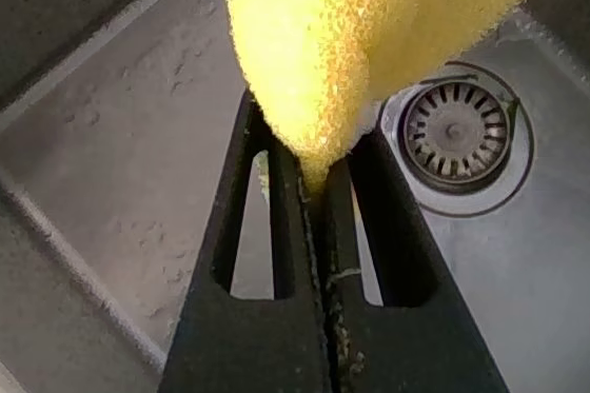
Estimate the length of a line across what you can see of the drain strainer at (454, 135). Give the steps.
Real size ≈ 8.8 cm
Edge pixels: (422, 178), (488, 91)
Size in the image = √((488 - 422)² + (178 - 91)²) = 109 px
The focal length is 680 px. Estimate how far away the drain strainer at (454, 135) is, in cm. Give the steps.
Distance from the camera = focal length · real size / size in the image = 680 · 8.8 / 109 = 54.9 cm
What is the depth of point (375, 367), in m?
0.08
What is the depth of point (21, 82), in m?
0.49
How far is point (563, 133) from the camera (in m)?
0.52
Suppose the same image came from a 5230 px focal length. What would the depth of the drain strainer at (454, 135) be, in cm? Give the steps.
Distance from the camera = focal length · real size / size in the image = 5230 · 8.8 / 109 = 422.2 cm
